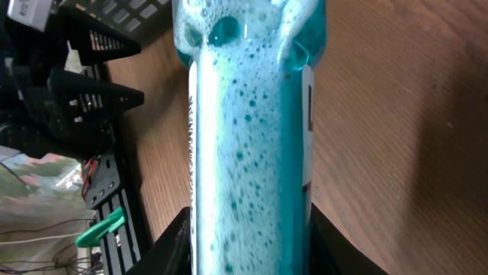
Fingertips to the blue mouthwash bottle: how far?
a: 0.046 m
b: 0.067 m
b: 0.067 m
